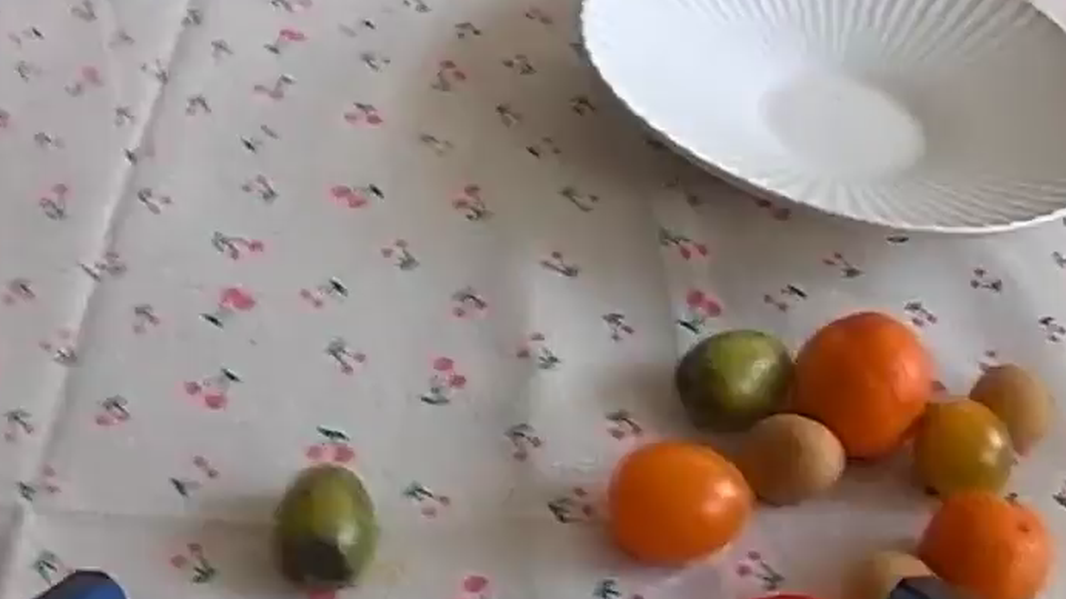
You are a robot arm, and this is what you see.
<question>Would the green fruit seen at x=327, y=533 make it through a 0.04 m-wide passage? Answer in JSON.</question>
<answer>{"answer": true}</answer>
<question>Order the cherry-print cloth and the green fruit seen at x=327, y=533 by distance to the camera: which is closest? Answer in JSON.</question>
<answer>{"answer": "green fruit"}</answer>
<question>Next, the distance between the white ribbed bowl seen at x=849, y=73 and the cherry-print cloth seen at x=70, y=261. Use m. Answer in JSON.</question>
<answer>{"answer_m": 0.323}</answer>
<question>Range to the white ribbed bowl? Use m. Answer in JSON.</question>
<answer>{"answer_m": 0.470}</answer>
